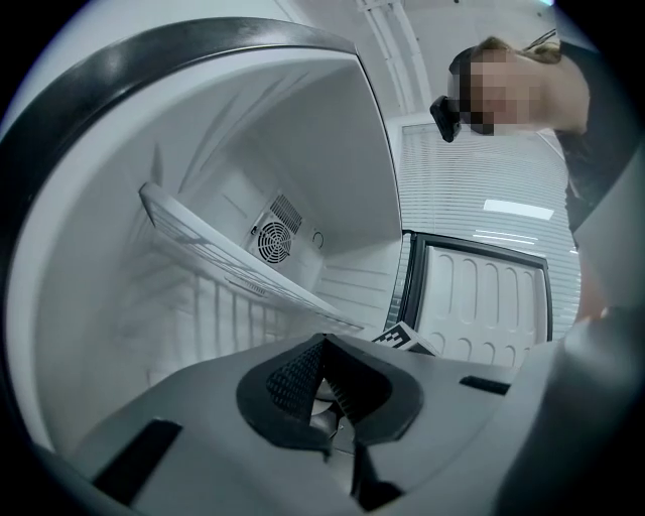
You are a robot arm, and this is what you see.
The depth of the fan grille at pixel 273,241 is 0.283 m.
Of the spot at 241,172 and the spot at 411,255, the one farther from the camera is the spot at 411,255.
The vector from the fan grille at pixel 273,241 to the spot at 219,243 has a length of 0.222 m.
